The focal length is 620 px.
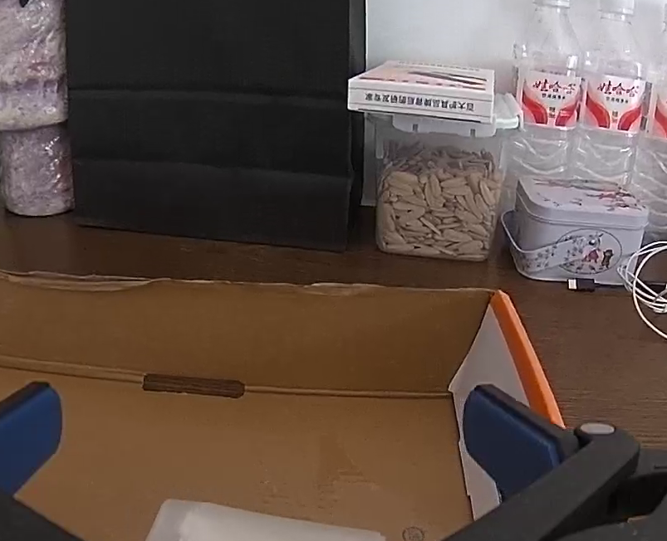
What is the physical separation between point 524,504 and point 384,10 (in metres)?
0.532

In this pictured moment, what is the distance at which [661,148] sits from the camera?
0.496 meters

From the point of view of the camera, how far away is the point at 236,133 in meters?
0.487

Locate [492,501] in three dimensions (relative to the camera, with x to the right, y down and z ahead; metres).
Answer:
(0.071, 0.101, 0.252)

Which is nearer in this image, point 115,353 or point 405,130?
point 115,353

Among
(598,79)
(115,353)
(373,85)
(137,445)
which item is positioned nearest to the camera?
(137,445)

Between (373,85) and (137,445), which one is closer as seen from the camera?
(137,445)

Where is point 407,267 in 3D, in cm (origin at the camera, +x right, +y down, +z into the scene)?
(5.9, -0.2, 49.1)

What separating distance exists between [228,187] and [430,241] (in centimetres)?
17.3

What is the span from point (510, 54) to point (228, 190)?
0.939 feet

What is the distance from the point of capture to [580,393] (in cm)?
34.9

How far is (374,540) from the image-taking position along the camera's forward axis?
0.209 m

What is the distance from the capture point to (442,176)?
47.1 cm

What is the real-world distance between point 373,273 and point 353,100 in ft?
0.466

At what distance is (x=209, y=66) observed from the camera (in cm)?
46.8

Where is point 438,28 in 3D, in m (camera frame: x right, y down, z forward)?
(0.101, -0.220, 0.532)

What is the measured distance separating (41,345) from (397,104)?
0.273 meters

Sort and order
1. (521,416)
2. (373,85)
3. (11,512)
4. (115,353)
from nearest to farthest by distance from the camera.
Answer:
(11,512), (521,416), (115,353), (373,85)

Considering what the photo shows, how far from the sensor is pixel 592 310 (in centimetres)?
43.4

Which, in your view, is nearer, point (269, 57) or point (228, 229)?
point (269, 57)

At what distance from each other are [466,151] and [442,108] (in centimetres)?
7.4

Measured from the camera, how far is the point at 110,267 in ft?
1.567

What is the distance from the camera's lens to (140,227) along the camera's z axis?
53.8cm
